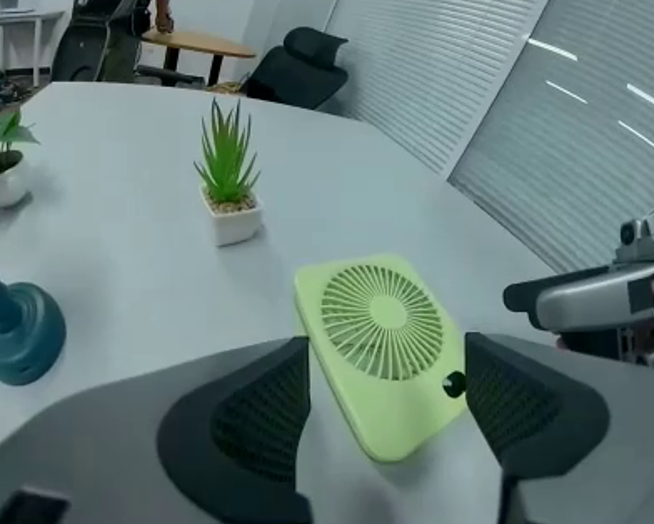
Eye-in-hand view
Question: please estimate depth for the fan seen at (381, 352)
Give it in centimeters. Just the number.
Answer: 18.3

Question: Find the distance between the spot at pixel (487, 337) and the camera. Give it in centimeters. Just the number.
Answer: 7.7

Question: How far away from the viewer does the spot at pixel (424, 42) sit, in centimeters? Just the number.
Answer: 61.2

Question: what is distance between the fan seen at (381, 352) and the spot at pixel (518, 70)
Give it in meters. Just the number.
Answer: 0.736

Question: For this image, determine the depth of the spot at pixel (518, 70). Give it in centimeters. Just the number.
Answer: 40.5

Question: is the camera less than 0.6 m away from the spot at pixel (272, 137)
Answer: Yes

